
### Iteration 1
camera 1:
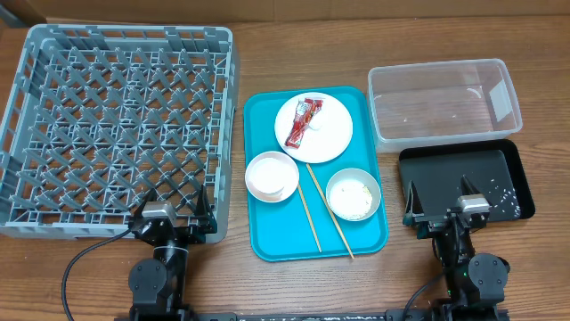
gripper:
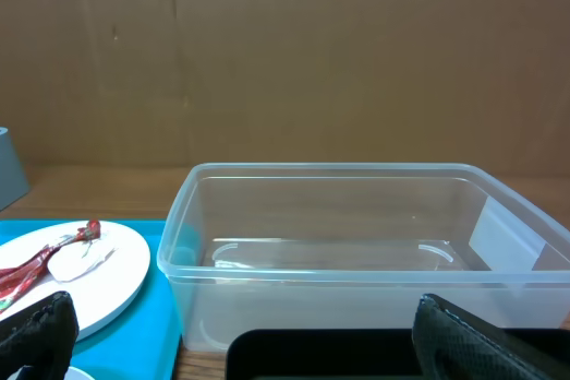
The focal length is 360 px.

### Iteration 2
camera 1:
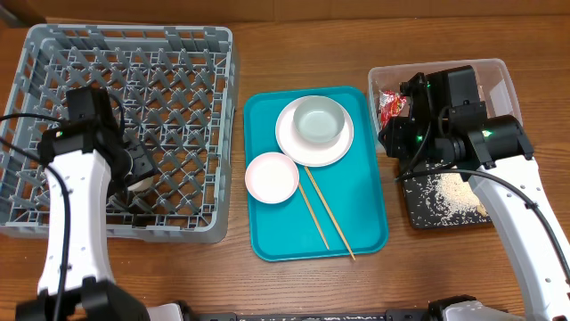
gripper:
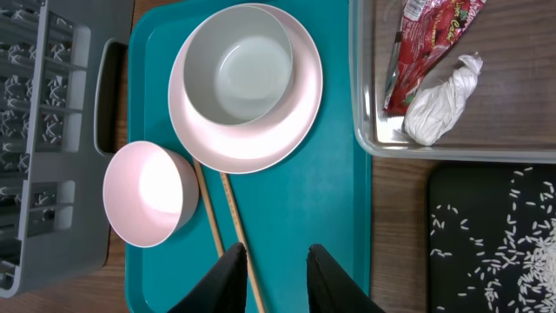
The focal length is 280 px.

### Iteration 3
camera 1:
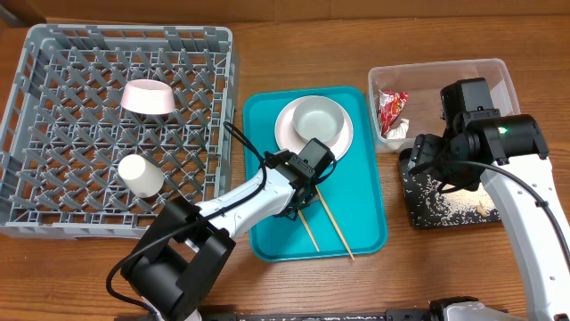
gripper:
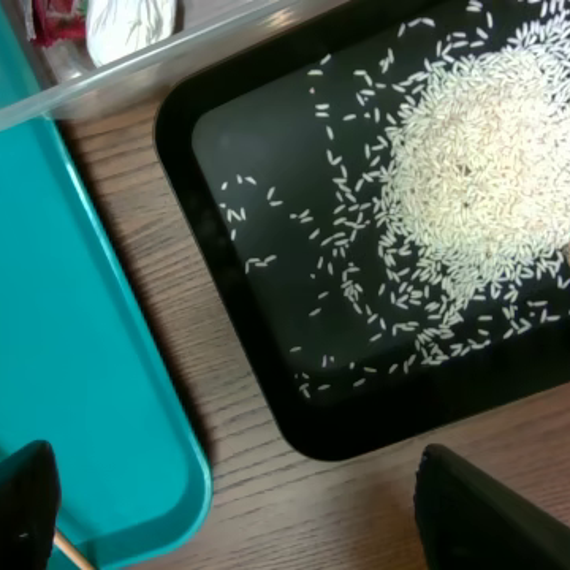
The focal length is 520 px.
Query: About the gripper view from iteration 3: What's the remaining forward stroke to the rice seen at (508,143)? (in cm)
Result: I'd say 17.7 centimeters.
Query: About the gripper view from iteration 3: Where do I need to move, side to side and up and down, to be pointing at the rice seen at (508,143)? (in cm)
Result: Go 12.9 centimeters right and 3.1 centimeters up.
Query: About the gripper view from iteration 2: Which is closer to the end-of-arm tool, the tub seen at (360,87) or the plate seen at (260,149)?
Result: It's the tub.
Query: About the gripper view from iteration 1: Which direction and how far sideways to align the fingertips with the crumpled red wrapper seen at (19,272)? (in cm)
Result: 22.4 centimeters left, roughly.
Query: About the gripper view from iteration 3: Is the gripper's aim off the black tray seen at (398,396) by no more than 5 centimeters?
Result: no
